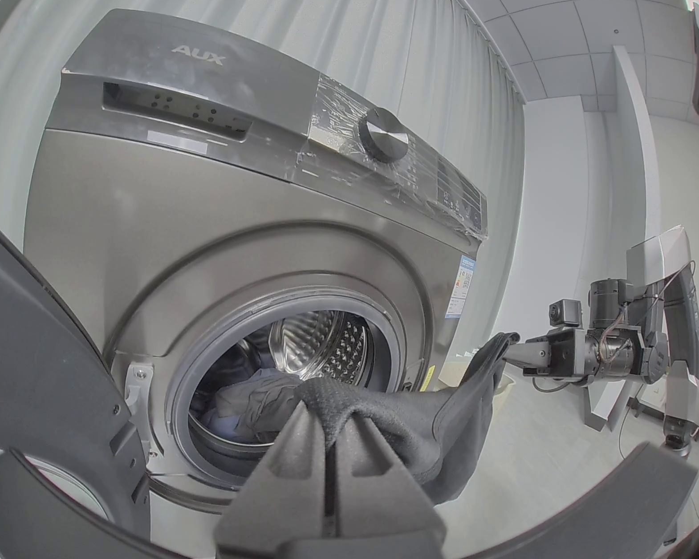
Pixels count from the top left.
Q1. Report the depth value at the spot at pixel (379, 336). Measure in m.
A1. 0.318 m

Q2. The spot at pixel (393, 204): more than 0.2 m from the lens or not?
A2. yep

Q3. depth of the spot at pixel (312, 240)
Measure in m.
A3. 0.214 m

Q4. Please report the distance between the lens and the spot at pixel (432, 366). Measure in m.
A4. 0.405 m

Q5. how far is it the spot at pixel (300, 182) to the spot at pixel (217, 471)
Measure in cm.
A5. 35.8 cm

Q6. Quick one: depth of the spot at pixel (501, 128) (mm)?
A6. 1571 mm

